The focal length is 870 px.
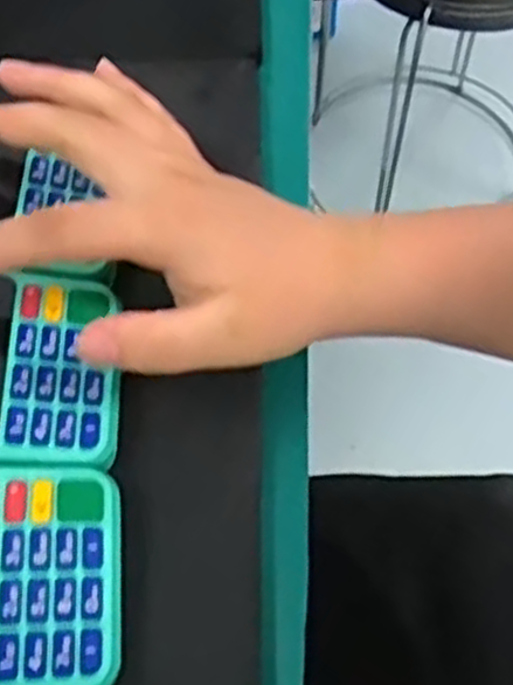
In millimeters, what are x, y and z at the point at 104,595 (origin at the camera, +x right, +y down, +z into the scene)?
(-49, 82, 290)

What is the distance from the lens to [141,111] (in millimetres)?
329

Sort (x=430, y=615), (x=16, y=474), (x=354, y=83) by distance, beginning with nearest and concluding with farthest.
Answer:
(x=16, y=474) < (x=430, y=615) < (x=354, y=83)

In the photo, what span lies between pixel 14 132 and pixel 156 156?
0.051 m

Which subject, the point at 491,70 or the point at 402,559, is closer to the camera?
the point at 402,559

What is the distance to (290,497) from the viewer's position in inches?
13.24

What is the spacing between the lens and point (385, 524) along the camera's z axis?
19.84 inches

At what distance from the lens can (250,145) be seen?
0.399m

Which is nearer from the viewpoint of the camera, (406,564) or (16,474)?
(16,474)

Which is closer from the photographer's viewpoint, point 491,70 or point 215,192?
point 215,192

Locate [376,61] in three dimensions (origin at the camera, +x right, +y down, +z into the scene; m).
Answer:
(0.195, -0.454, 1.374)

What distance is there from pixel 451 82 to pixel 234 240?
1290mm

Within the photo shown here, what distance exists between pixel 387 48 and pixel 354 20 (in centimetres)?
6.9

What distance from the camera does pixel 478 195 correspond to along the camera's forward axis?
4.936ft

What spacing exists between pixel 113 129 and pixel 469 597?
1.044ft

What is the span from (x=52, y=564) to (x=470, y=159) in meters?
1.348

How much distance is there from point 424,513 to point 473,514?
0.091ft

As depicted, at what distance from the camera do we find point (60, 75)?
32.1 cm

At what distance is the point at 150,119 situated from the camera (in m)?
0.330

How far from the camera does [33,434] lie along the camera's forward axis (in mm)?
306

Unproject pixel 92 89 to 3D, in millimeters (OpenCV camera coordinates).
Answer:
(-61, -95, 322)

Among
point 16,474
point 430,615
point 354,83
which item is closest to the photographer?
point 16,474

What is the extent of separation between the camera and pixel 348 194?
4.472 ft
